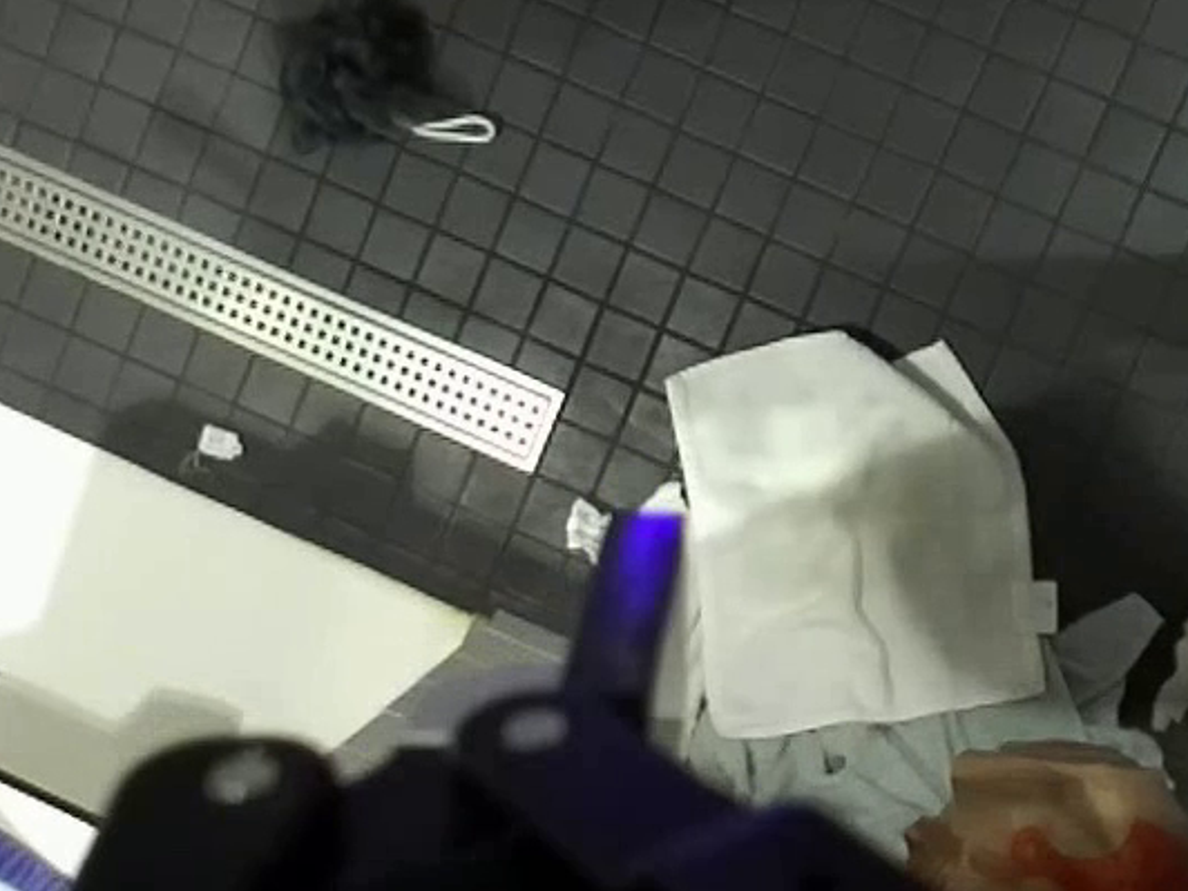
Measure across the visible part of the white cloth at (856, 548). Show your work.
Real size ~ 30.5 cm
Endpoints: (833, 334), (875, 721)
Size in pixels = sqrt((875 - 833)**2 + (721 - 334)**2) = 389 px
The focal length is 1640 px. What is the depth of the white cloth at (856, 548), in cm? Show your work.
Distance = focal length * real size / size in pixels = 1640 * 30.5 / 389 = 128.6 cm
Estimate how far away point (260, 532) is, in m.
1.409
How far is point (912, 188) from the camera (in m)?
1.316
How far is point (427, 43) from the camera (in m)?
1.337
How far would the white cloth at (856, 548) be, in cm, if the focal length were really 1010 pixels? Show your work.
Distance = focal length * real size / size in pixels = 1010 * 30.5 / 389 = 79.2 cm
